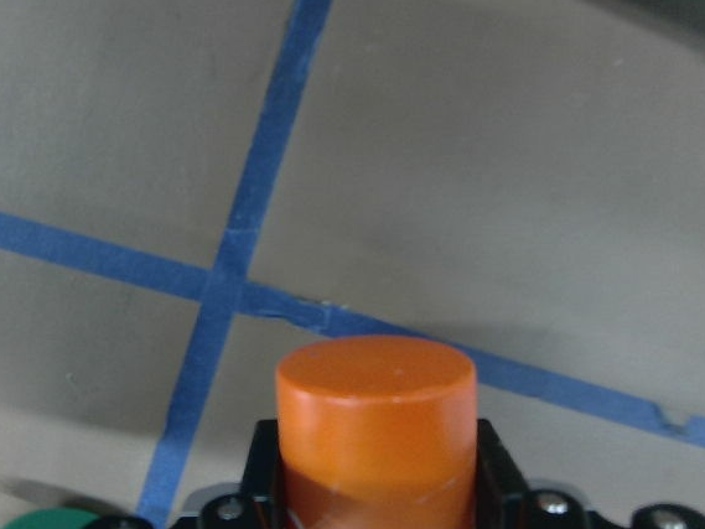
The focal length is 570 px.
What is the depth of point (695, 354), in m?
0.189
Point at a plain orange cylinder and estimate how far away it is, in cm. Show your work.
Location: (377, 410)
Opposite edges: (280, 438), (475, 438)
Span in pixels = 475 - 280 = 195 px
Real span ≈ 4.4 cm
Depth = focal length * real span / span in pixels = 570 * 4.4 / 195 = 12.9 cm
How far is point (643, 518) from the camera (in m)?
0.104
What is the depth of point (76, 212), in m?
0.164
